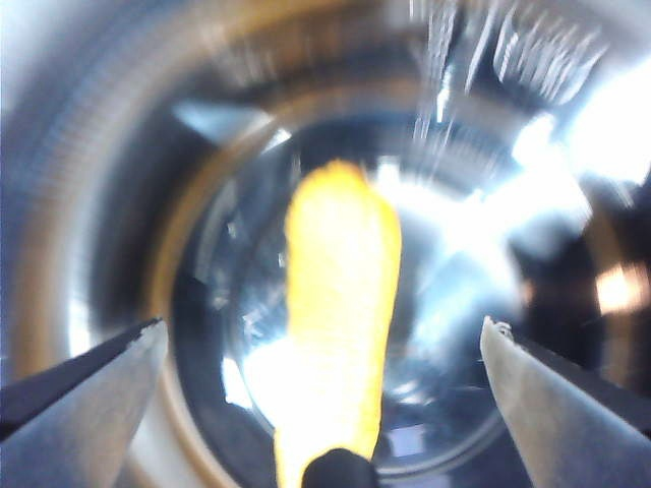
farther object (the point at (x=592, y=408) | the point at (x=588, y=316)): the point at (x=588, y=316)
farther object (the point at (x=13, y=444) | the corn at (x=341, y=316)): the corn at (x=341, y=316)
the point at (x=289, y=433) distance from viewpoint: 16.6 centimeters
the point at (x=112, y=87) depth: 16.2 centimeters
